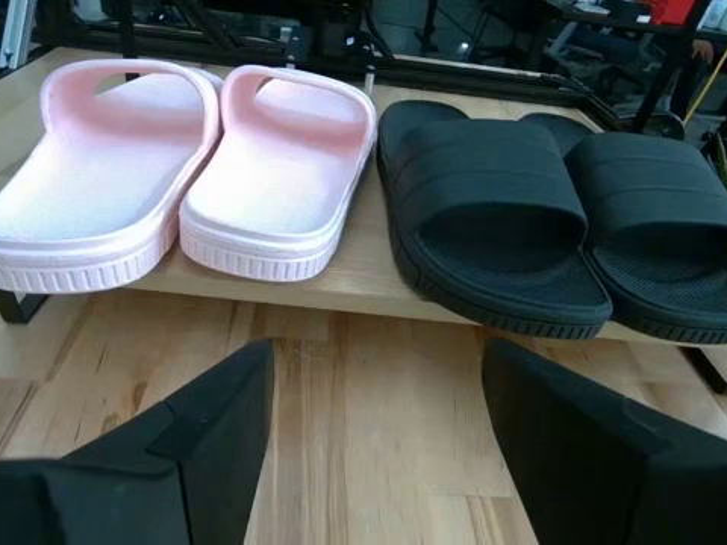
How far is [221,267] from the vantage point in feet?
0.721

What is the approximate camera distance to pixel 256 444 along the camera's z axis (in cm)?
8.9

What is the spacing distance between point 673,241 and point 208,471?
271 mm

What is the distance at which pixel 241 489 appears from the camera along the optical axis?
0.080 metres

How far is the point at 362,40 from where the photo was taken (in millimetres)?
678

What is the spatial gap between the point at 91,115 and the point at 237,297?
0.514 feet

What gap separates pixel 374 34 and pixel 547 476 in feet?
2.347

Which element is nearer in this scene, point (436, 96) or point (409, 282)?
point (409, 282)

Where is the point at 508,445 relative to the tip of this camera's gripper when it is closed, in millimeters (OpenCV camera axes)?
(22, 14, -15)

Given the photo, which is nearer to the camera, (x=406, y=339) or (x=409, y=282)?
(x=409, y=282)

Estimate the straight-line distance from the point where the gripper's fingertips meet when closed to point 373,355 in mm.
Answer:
172

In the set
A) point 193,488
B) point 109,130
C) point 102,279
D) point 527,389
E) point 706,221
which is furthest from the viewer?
point 109,130

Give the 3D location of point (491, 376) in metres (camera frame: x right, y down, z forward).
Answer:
(0.026, 0.021, 0.102)

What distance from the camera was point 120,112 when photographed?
11.57 inches

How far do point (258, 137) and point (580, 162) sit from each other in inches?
7.60

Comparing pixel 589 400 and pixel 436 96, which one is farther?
pixel 436 96

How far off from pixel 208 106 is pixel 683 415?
0.321 meters

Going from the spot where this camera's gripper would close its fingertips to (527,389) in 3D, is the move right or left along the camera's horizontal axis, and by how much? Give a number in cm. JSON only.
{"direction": "right", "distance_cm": 2.4}

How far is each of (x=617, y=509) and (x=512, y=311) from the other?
15.7 centimetres

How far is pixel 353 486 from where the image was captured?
21.5 cm

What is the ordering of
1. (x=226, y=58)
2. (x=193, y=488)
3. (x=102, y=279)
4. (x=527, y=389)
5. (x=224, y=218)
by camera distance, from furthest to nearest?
(x=226, y=58) > (x=224, y=218) > (x=102, y=279) > (x=527, y=389) > (x=193, y=488)

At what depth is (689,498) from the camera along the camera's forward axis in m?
0.054

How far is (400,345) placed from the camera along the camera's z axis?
28.9cm

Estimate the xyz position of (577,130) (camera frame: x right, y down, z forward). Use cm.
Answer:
(16.9, -11.2, 39.7)

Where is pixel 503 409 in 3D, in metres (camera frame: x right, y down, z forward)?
(0.027, 0.026, 0.096)

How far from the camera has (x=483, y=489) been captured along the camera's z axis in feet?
0.736

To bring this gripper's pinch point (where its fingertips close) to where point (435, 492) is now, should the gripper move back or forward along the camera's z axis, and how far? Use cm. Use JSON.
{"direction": "forward", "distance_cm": 11.0}
